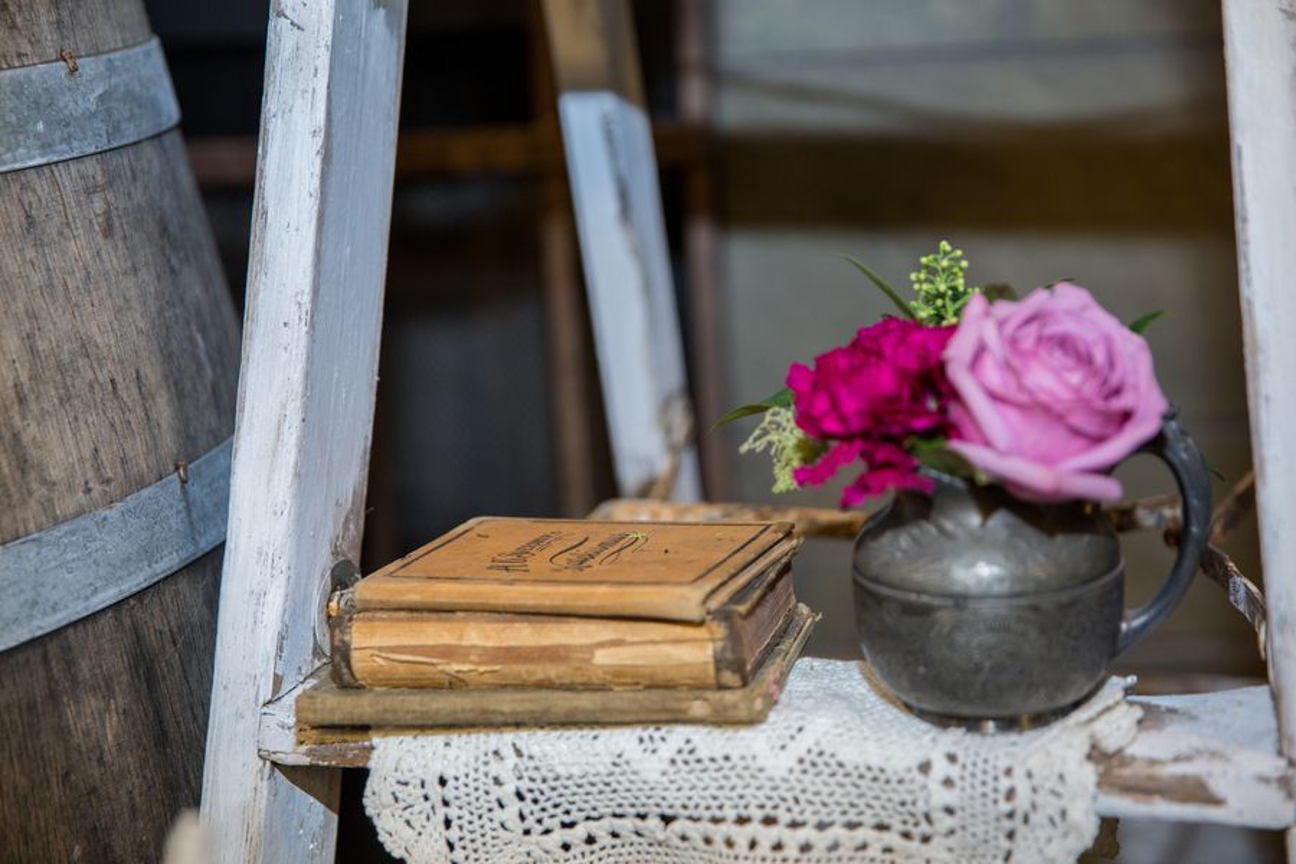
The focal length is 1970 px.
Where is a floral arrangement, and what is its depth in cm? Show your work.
Location: (968, 393)
Edges: (717, 424), (1154, 376)
Size in the image = sqrt((1154 - 717)^2 + (424 - 376)^2) = 440 px
Physical size: about 15.9 cm
Depth = focal length * physical size / size in the image = 1970 * 15.9 / 440 = 71.2 cm
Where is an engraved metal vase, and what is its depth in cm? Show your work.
Location: (1008, 594)
Edges: (861, 642), (1207, 527)
Size in the image = sqrt((1207 - 861)^2 + (642 - 527)^2) = 365 px
Physical size: about 13.4 cm
Depth = focal length * physical size / size in the image = 1970 * 13.4 / 365 = 72.3 cm
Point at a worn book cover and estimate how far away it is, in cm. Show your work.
Location: (568, 605)
Edges: (330, 622), (792, 592)
Size in the image = sqrt((792 - 330)^2 + (622 - 592)^2) = 463 px
Physical size: about 18.3 cm
Depth = focal length * physical size / size in the image = 1970 * 18.3 / 463 = 77.9 cm
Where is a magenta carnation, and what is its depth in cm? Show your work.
Location: (873, 405)
Edges: (825, 481), (916, 323)
Size in the image = sqrt((916 - 825)^2 + (481 - 323)^2) = 182 px
Physical size: about 6.7 cm
Depth = focal length * physical size / size in the image = 1970 * 6.7 / 182 = 72.5 cm
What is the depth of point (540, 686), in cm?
77.6
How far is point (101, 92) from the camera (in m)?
0.860
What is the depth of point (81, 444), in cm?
83.7
